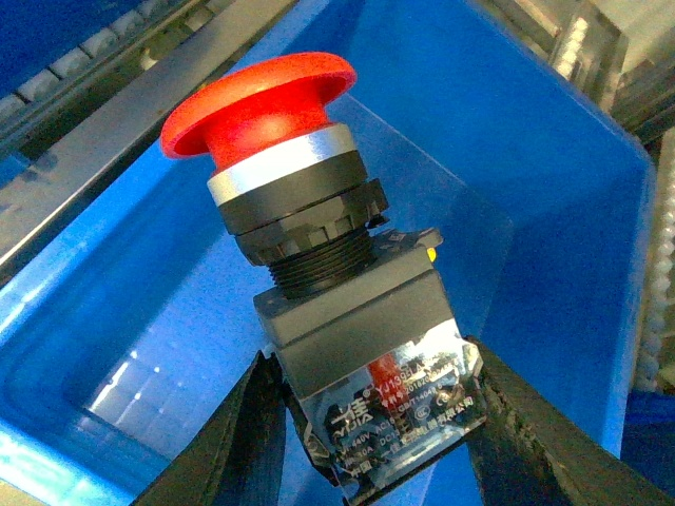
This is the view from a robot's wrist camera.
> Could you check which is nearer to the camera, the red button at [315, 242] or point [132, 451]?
the red button at [315, 242]
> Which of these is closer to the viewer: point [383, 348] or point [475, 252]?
point [383, 348]
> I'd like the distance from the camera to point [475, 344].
8.8 centimetres
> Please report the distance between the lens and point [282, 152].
7.3 centimetres
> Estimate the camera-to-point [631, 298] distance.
33.3 centimetres
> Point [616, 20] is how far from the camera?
81.7 centimetres
